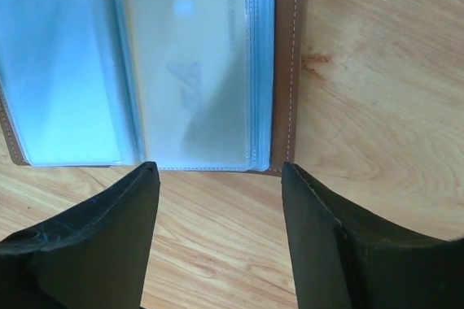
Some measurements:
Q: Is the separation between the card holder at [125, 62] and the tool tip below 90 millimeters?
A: yes
